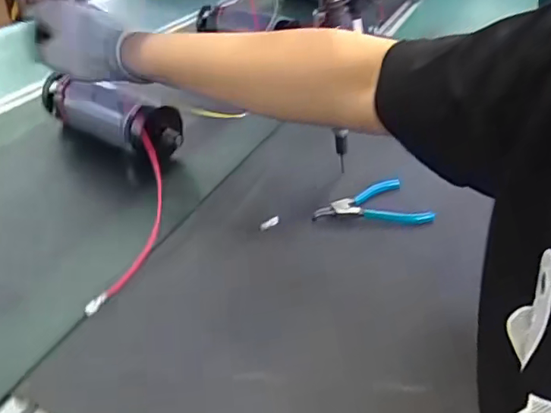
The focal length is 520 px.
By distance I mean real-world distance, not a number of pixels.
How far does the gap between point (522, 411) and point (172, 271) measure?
327mm

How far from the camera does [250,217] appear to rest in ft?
1.927

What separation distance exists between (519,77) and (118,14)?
1.090 m

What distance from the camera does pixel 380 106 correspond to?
41.5 cm

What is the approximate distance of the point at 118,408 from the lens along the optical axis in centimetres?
39.0

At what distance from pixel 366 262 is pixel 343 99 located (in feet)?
0.581

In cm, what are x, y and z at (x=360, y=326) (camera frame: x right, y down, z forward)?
(7.6, 10.8, 46.4)

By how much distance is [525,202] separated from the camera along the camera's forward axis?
307 mm

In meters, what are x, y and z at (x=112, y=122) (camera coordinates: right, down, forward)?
(-0.227, -0.117, 0.721)

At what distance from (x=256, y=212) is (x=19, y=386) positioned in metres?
0.290

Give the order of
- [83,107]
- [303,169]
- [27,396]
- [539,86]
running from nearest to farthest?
[539,86], [27,396], [303,169], [83,107]

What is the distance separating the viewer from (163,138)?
0.659m

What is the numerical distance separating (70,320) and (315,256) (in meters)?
0.247

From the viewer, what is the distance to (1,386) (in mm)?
418

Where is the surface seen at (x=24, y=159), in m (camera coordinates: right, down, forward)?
(-0.334, -0.063, 0.689)

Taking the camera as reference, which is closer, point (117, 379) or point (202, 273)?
point (117, 379)

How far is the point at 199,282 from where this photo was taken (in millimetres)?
499

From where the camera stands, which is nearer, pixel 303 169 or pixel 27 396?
pixel 27 396

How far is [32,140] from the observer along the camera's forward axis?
0.719m

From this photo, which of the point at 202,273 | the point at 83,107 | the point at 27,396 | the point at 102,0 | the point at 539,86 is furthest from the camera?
the point at 102,0

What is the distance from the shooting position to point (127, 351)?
433mm

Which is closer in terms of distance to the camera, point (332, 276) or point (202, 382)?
point (202, 382)

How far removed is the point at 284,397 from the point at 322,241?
20.5 centimetres
